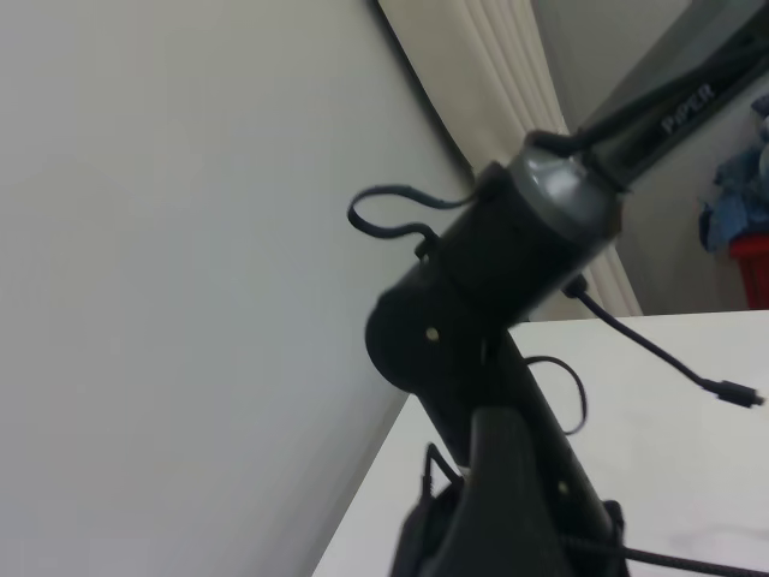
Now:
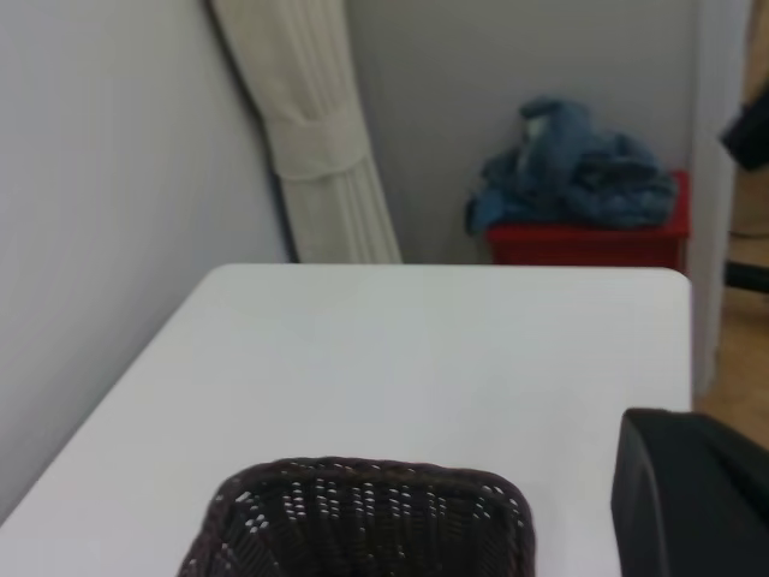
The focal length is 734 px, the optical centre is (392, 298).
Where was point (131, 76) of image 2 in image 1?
[348, 161]
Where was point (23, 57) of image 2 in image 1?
[255, 169]
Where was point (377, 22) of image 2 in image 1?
[577, 44]
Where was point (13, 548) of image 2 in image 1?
out of view
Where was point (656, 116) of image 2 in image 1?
out of view
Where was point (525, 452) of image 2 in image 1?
out of view
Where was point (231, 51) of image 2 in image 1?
[434, 110]
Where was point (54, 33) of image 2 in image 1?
[279, 139]
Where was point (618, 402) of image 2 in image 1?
out of view
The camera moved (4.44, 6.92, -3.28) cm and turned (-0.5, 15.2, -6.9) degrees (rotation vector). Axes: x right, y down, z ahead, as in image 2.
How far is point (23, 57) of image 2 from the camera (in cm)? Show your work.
Same point in image 1: (255, 169)
Lens distortion: small
Without the rotation = (255, 169) rotated by (0.5, -15.2, 6.9) degrees = (57, 121)
Shift in y = 121 - 57 = 64 px
Pixels from centre = 121 - 298 = -177 px
Depth = (focal length * move down - pixels from centre * move ahead) / shift = (734 * 6.92 - (-177) * (-3.28)) / 64 = (5079.28 - 580.56) / 64 = 4498.72 / 64 = 70.3 cm
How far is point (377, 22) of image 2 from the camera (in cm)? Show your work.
Same point in image 1: (577, 44)
Lens distortion: small
Without the rotation = (577, 44) rotated by (0.5, -15.2, 6.9) degrees = (408, 58)
Shift in y = 58 - 22 = 36 px
Pixels from centre = 58 - 298 = -240 px
Depth = (focal length * move down - pixels from centre * move ahead) / shift = (734 * 6.92 - (-240) * (-3.28)) / 36 = (5079.28 - 787.2) / 36 = 4292.08 / 36 = 119.2 cm
